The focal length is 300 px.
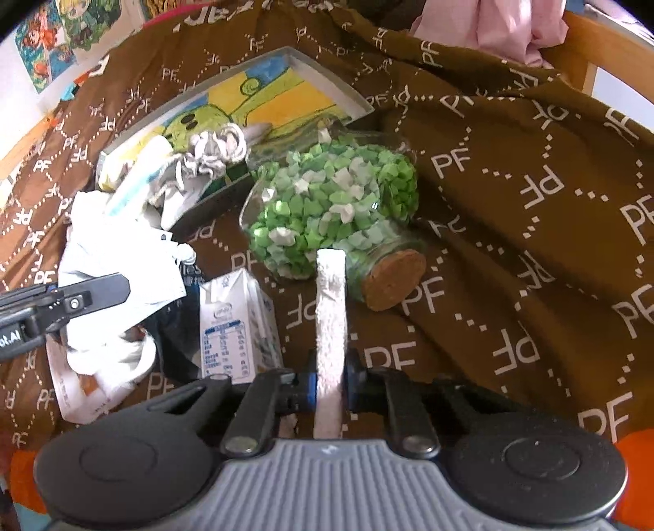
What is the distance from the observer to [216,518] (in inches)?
1.37

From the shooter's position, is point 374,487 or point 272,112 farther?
point 272,112

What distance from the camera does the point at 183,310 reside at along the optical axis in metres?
0.202

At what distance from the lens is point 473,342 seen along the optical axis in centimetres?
16.6

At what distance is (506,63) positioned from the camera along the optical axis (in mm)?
166

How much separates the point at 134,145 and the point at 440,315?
495 millimetres

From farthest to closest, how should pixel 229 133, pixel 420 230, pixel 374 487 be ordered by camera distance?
pixel 229 133, pixel 420 230, pixel 374 487

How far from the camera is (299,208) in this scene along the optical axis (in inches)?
7.90

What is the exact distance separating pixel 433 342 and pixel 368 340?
0.135 feet

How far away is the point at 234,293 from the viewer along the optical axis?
18.9cm

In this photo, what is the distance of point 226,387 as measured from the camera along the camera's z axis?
83 millimetres

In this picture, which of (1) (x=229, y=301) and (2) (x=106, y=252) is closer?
(2) (x=106, y=252)

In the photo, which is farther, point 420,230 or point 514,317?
point 420,230

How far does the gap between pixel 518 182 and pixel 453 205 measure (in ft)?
0.171

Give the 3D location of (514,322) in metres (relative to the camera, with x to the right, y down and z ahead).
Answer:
(0.106, 0.023, 0.151)

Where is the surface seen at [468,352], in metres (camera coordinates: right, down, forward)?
(0.082, 0.041, 0.164)

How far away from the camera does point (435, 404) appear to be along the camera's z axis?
0.078 meters

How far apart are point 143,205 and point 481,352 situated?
0.327 metres

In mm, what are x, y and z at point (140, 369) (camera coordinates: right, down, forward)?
(-125, 57, 165)

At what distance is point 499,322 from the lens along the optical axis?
0.160 meters

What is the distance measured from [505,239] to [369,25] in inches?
14.40

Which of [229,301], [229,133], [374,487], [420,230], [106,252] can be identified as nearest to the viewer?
[374,487]
